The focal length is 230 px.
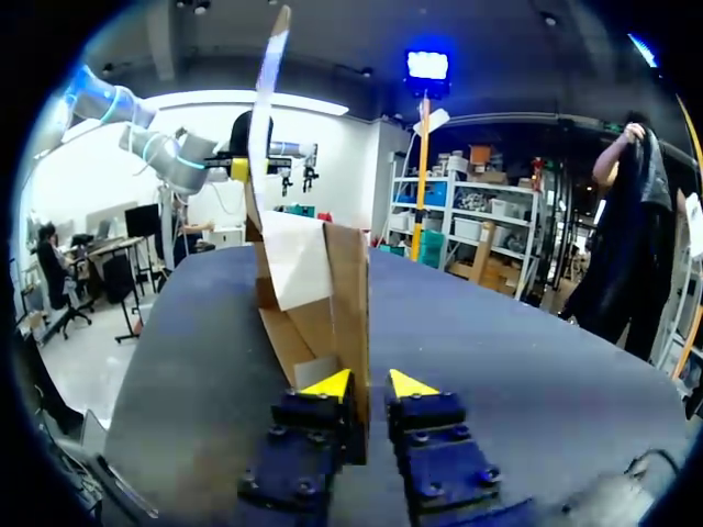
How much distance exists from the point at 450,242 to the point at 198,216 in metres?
3.439

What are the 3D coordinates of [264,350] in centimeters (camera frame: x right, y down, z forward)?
(-11.1, 7.4, 22.2)

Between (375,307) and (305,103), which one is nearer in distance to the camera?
(375,307)

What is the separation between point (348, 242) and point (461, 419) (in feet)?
0.306

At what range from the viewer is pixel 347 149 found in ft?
10.686

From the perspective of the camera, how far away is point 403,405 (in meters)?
0.075

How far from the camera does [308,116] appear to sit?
2.723 metres

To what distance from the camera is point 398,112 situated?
3.025 m

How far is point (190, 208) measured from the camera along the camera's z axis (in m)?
2.226

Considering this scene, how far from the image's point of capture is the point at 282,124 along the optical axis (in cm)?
256.3

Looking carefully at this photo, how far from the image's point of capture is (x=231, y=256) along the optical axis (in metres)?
0.589

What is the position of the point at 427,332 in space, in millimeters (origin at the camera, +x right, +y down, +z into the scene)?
(81, 68, 299)

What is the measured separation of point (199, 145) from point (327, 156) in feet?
10.670

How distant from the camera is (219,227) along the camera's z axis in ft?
8.249

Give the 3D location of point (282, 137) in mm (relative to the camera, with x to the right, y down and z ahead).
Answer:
(-1202, -2045, 2638)

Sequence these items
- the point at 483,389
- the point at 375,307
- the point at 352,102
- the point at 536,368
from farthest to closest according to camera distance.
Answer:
the point at 352,102 > the point at 375,307 > the point at 536,368 > the point at 483,389

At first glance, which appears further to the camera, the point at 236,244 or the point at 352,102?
the point at 352,102

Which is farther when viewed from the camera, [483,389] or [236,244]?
[236,244]

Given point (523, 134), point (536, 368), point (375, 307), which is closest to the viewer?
point (536, 368)

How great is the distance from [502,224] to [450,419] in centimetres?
280.7

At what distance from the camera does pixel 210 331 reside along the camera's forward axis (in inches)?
9.27

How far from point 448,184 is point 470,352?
9.529 ft

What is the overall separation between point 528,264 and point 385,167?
2.663 meters
